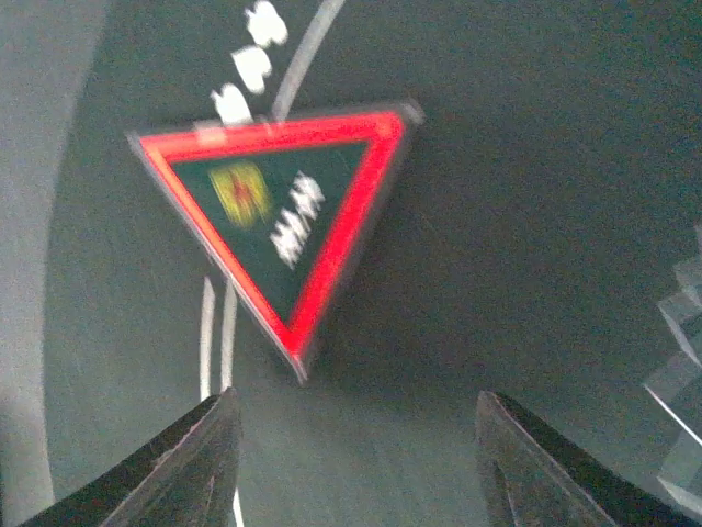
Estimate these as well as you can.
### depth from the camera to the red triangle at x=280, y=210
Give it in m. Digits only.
0.098

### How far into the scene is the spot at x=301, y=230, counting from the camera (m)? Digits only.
0.098

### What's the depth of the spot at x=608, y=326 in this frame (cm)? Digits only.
10.8

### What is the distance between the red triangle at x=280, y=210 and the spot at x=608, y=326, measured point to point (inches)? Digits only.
3.4

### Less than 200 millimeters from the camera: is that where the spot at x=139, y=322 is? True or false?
true

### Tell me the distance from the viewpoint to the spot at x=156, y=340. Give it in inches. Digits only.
4.4

